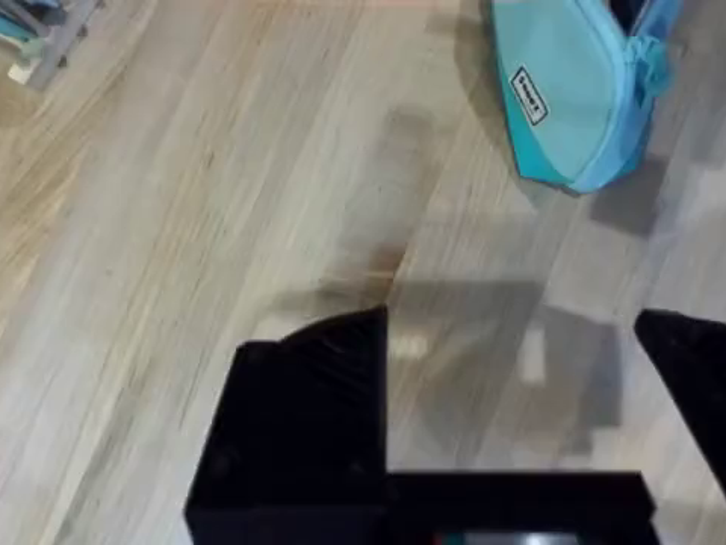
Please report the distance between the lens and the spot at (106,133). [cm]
About 38.9 cm.
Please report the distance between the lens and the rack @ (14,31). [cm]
About 34.6 cm.
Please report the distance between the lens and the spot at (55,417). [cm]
About 37.0 cm.
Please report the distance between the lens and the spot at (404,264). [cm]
About 36.0 cm.
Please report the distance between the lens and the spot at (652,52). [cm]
About 26.8 cm.
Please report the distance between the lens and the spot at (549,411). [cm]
About 34.1 cm.
